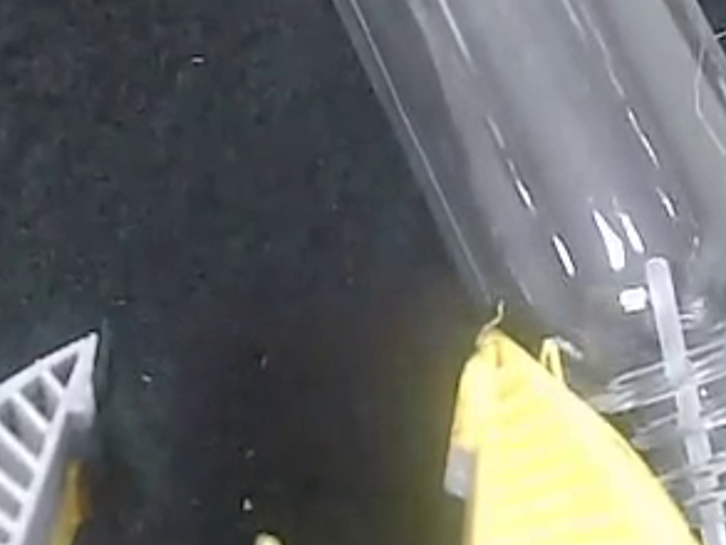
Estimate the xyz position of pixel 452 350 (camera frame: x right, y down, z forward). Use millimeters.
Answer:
(13, 11, 166)

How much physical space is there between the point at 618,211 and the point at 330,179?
0.156 ft

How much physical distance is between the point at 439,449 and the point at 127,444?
44 mm

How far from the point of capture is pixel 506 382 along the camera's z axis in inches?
4.83

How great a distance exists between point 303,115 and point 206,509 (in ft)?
0.199

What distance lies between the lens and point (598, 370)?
0.464 feet

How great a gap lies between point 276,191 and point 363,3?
32mm

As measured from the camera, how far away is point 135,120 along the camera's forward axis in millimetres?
169

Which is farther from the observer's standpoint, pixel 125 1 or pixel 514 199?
pixel 125 1

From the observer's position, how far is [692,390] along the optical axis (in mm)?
138

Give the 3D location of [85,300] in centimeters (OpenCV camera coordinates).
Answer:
(-4.0, 0.4, 16.0)

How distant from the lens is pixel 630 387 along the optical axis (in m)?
0.140

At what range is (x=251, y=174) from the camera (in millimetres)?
169

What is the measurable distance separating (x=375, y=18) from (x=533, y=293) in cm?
4.3

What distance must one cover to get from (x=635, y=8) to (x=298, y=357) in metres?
0.065

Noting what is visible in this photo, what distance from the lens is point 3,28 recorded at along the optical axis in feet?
0.556

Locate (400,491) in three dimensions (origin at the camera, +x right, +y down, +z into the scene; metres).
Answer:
(0.005, 0.030, 0.160)

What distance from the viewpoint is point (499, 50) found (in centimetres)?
14.4

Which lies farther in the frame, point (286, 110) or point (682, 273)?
point (286, 110)

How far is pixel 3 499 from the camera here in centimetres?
11.1

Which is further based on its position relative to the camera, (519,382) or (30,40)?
(30,40)
